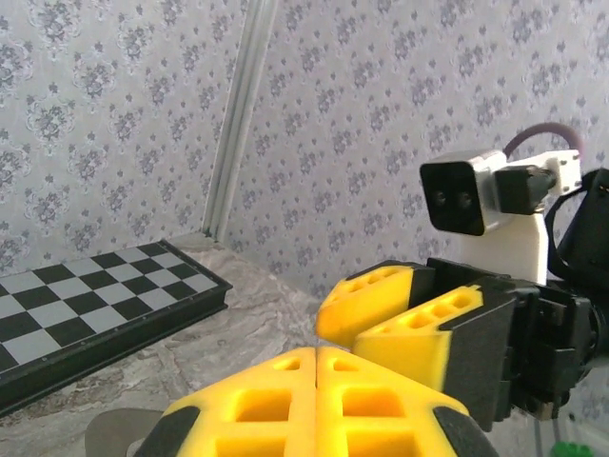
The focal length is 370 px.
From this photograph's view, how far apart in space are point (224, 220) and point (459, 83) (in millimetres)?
584

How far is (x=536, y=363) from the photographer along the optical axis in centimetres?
16.8

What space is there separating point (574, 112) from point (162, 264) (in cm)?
68.8

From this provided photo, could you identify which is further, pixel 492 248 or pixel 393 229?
pixel 393 229

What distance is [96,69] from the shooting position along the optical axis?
1.776ft

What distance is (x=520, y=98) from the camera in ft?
1.93

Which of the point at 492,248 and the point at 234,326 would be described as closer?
the point at 492,248

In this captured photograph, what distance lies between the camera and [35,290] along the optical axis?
1.559 ft

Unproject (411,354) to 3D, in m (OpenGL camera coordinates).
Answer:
(0.041, -0.050, -0.148)

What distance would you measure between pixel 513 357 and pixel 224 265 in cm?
63.8

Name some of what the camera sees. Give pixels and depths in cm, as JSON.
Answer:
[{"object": "folded chessboard", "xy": [86, 305], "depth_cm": 47.8}]

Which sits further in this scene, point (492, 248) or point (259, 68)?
point (259, 68)

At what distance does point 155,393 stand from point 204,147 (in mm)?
521

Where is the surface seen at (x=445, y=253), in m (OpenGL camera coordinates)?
(0.251, -0.045, -0.686)

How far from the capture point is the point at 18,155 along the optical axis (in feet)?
1.64

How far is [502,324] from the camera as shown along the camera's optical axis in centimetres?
15.6

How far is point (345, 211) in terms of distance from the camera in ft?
2.51

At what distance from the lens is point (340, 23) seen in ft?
2.28
